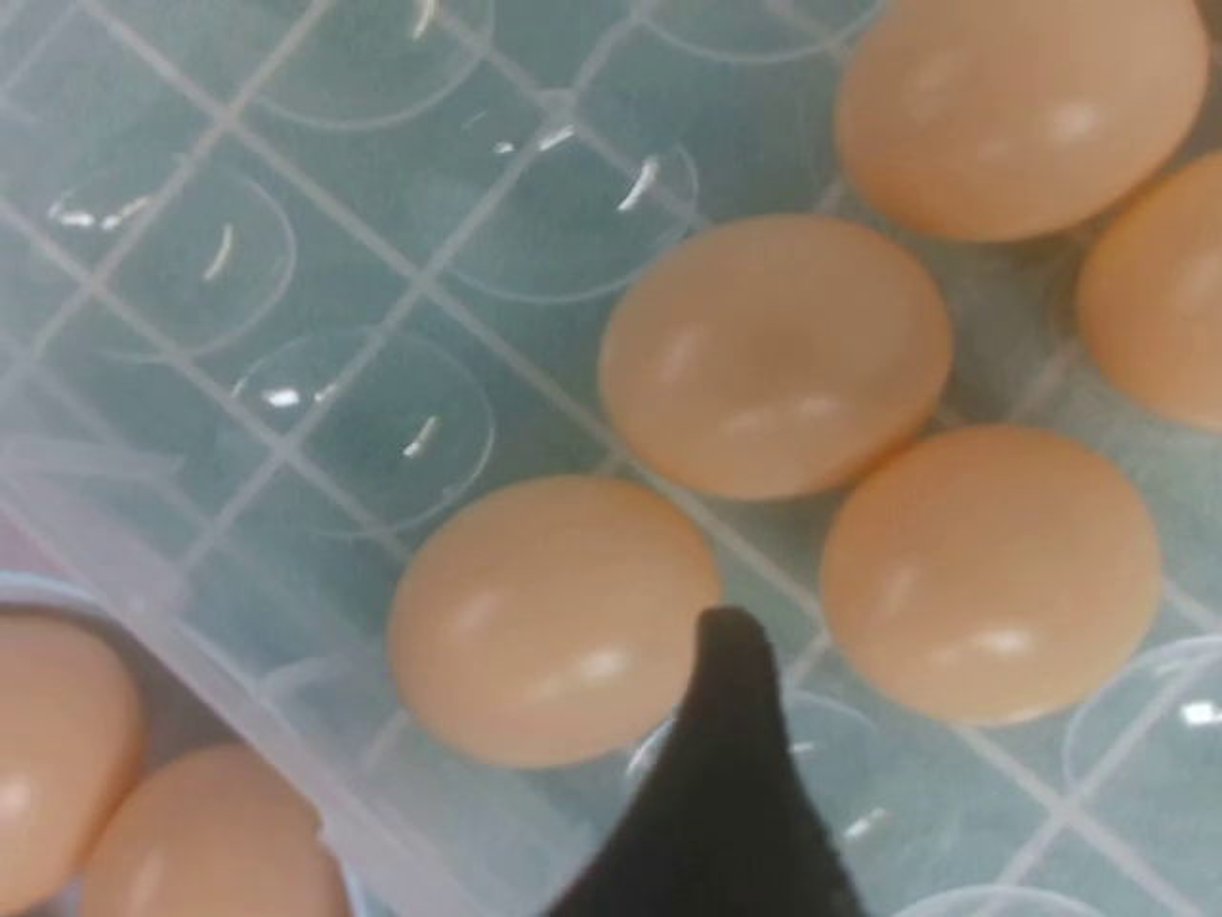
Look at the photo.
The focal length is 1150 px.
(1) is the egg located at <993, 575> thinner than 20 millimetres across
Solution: No
